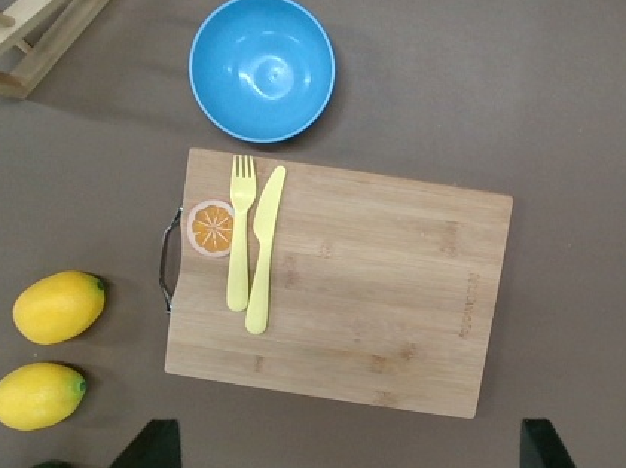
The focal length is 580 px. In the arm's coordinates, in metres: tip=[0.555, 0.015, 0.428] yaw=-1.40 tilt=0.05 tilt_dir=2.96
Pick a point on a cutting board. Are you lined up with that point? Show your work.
Cutting board: at (388, 263)
Going straight down, the gripper lands at: (385, 220)
Gap right in the image ≈ 0.003 m
Gap up in the image ≈ -0.044 m
Image right, in the arm's axes = (cos(yaw), sin(yaw)) = (cos(-1.40), sin(-1.40)) = (0.170, -0.985)
Image up, in the arm's axes = (-sin(yaw), cos(yaw)) = (0.985, 0.170)
Move = gap right × image right + gap up × image up = 0.003 × (0.170, -0.985) + (-0.044) × (0.985, 0.170) = (-0.043, -0.010) m
Goal = tip + move = (0.555, 0.015) + (-0.043, -0.010) = (0.512, 0.005) m
Length of the move = √((-0.043)² + (-0.010)²) = 0.044 m
Lined up (within 0.02 m)? 0.044 ≥ 0.02, so no
